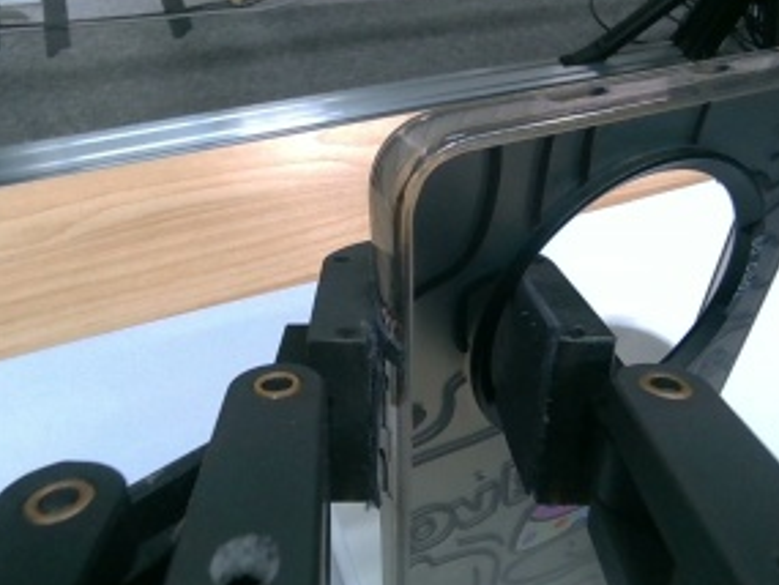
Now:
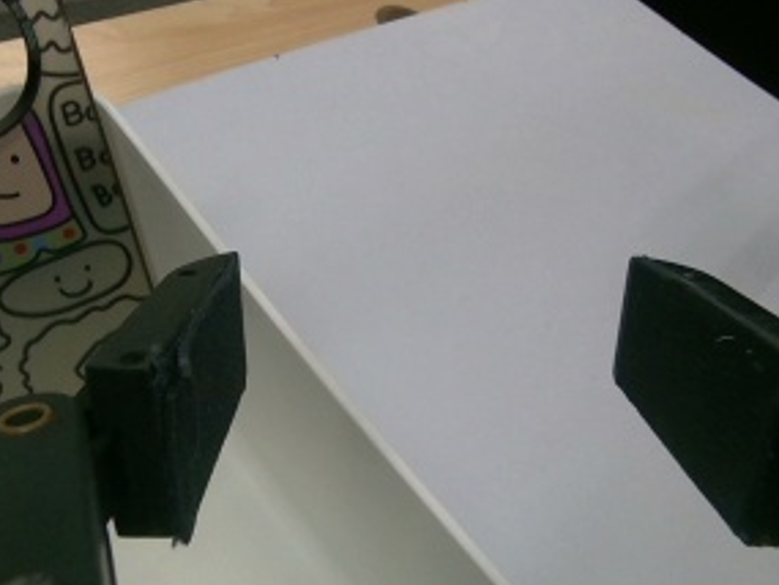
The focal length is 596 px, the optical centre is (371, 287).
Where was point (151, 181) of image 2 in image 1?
hidden
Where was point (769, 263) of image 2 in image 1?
out of view
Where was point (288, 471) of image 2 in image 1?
out of view
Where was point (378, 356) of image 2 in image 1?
out of view
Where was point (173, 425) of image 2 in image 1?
on the gripper
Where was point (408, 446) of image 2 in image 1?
out of view
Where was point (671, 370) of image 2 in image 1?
on the gripper
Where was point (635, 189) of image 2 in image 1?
out of view
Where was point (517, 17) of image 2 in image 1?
out of view
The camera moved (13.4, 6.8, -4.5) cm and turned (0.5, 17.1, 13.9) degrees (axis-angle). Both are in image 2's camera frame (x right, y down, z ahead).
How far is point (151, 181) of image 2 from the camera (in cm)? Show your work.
In image 1: hidden, so can't triangulate
Depth by eye: about 19.9 cm
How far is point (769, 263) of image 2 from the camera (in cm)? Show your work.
In image 1: out of view, so can't triangulate
Depth by eye: about 40.2 cm
